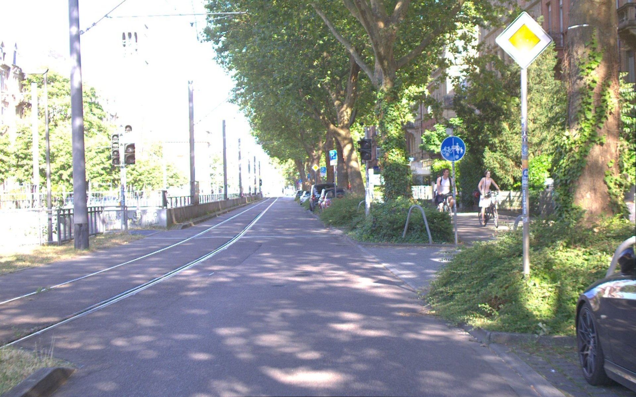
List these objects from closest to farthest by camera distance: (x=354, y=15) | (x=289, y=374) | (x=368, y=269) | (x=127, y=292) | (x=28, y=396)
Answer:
(x=28, y=396) → (x=289, y=374) → (x=127, y=292) → (x=368, y=269) → (x=354, y=15)

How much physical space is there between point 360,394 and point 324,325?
4.49 m

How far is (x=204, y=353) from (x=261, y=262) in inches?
557

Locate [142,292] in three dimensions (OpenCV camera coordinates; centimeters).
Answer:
(-265, 150, 1737)

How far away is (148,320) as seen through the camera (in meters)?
13.6

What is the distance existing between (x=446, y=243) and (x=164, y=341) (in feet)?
53.5

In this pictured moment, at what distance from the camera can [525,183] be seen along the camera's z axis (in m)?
51.3

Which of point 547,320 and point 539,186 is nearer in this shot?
point 547,320

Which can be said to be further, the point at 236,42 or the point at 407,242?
the point at 236,42

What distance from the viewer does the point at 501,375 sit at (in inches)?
371

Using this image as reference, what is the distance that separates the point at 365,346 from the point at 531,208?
34.4m

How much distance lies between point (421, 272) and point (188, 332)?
8.89 meters

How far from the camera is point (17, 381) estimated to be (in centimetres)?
880

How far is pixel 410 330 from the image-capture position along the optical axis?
1243 cm

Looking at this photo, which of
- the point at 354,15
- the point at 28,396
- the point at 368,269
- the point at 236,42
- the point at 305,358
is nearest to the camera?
the point at 28,396

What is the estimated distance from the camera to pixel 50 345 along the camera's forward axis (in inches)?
447

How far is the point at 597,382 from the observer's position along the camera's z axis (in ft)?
27.3

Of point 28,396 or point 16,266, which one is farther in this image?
point 16,266

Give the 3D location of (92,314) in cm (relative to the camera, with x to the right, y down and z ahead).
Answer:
(-282, 150, 1429)

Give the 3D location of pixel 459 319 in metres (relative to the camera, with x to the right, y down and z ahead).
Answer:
(1.59, 1.38, 12.55)

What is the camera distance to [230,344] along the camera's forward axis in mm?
11387

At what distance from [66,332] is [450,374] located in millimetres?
4771

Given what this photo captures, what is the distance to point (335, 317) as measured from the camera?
1381 cm
